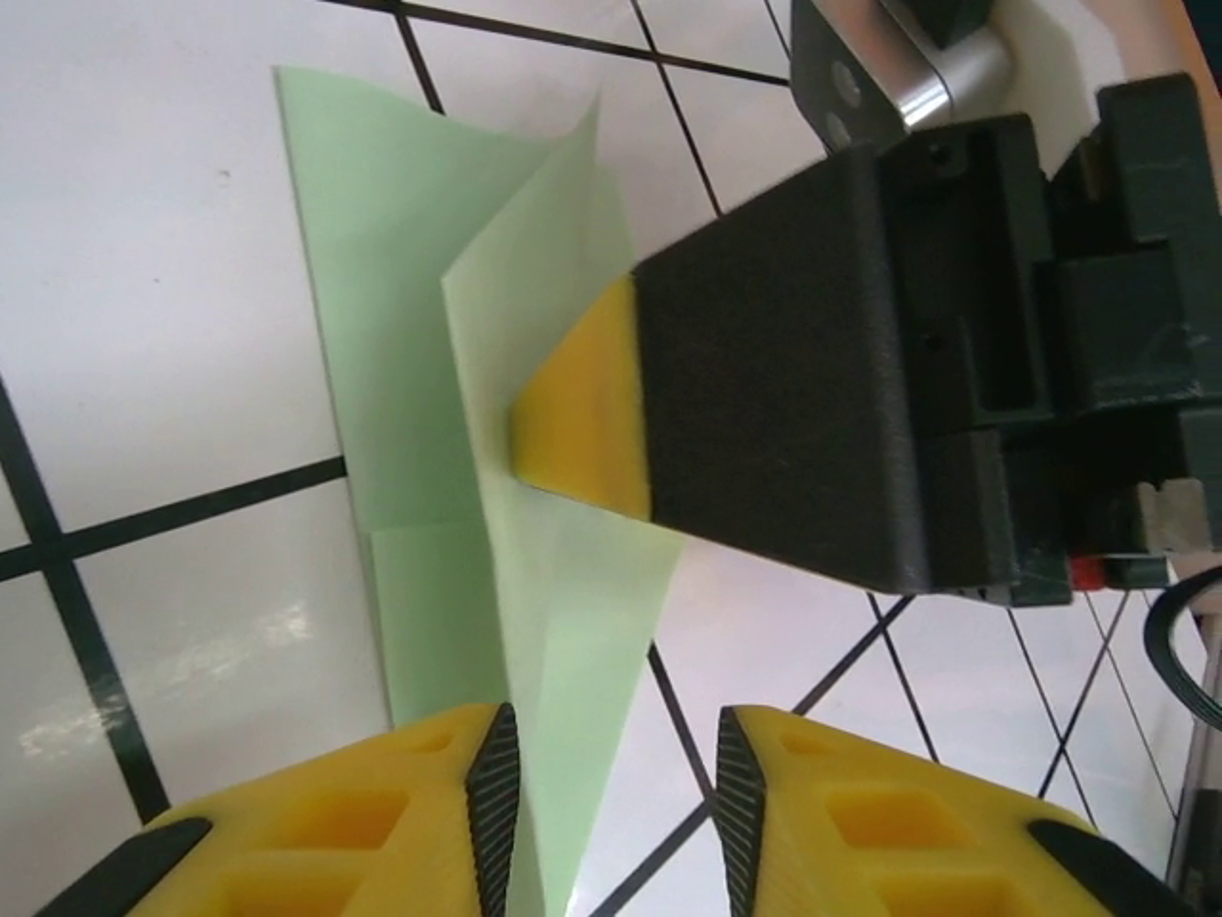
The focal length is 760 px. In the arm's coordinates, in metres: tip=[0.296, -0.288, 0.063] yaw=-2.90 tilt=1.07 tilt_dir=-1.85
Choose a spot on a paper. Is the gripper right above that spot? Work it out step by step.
Paper: pixel (520, 593)
Going straight down, the gripper lands at: (404, 749)
Offset right in the picture: about 0.022 m
Offset up in the picture: about 0.032 m
Picture right, in the arm's axes = (cos(yaw), sin(yaw)) = (cos(-2.90), sin(-2.90)) = (-0.971, -0.239)
Picture up, in the arm's axes = (-sin(yaw), cos(yaw)) = (0.239, -0.971)
Move = offset right * picture right + offset up * picture up = 0.022 * (-0.971, -0.239) + 0.032 * (0.239, -0.971) = (-0.014, -0.036) m
New position = tip + move = (0.296, -0.288) + (-0.014, -0.036) = (0.282, -0.324) m
Distance to move = sqrt((-0.014)^2 + (-0.036)^2) = 0.039 m
Lined up (within 0.02 m)? 0.039 >= 0.02, so no
